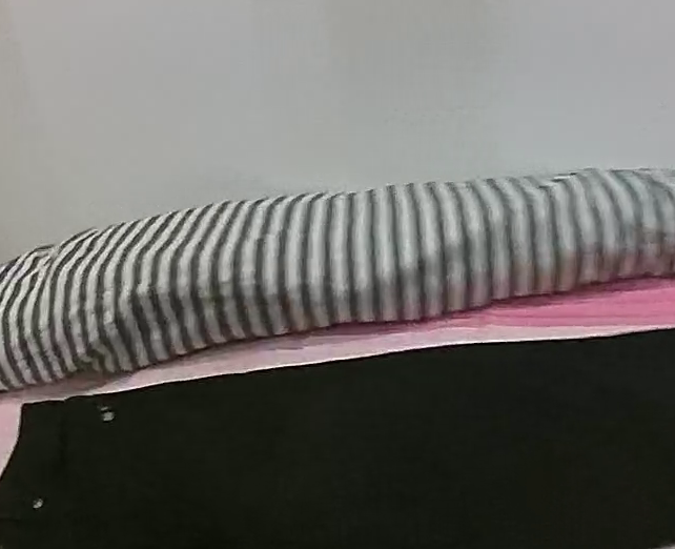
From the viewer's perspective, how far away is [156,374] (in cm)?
53.5

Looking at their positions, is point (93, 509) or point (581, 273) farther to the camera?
point (581, 273)

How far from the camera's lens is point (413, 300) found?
0.496m

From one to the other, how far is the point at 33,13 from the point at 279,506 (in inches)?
22.98

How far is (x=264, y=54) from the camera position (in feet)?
1.955

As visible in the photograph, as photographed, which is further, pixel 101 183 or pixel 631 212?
pixel 101 183

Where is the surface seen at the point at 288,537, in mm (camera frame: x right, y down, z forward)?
(-29, 135, 318)

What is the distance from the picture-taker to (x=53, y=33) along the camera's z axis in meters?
0.617

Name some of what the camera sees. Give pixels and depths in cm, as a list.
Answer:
- rolled grey-and-white striped cloth [358, 272]: 49.8 cm

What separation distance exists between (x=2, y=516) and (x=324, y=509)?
247 mm

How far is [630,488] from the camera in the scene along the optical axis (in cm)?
30.6

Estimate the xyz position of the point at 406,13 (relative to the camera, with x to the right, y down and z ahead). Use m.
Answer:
(0.051, -0.241, 0.556)

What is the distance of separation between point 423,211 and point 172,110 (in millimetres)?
289

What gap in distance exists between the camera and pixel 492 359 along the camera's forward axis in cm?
43.7

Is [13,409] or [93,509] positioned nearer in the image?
[93,509]

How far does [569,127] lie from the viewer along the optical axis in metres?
0.570

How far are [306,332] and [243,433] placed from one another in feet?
0.427

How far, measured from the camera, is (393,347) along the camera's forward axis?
493 millimetres
